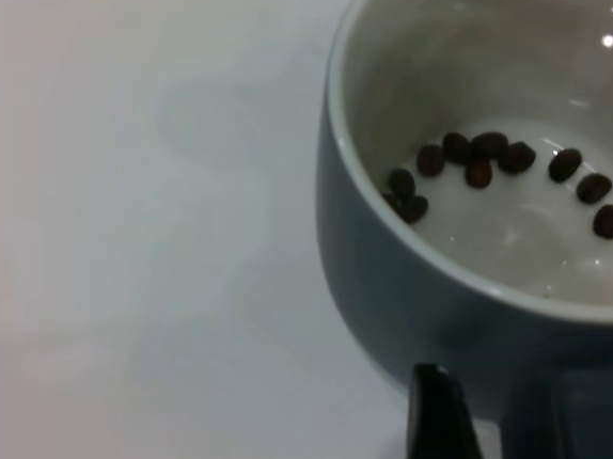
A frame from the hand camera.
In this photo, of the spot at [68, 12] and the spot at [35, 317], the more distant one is the spot at [68, 12].
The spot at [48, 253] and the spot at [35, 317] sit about 2 cm from each other.
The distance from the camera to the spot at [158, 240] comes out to 18 cm.
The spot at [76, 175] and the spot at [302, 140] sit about 7 cm from each other.
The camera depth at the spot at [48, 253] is 18 cm.
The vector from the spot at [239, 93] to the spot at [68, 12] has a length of 7 cm.
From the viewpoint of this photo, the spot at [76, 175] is 19 cm away.
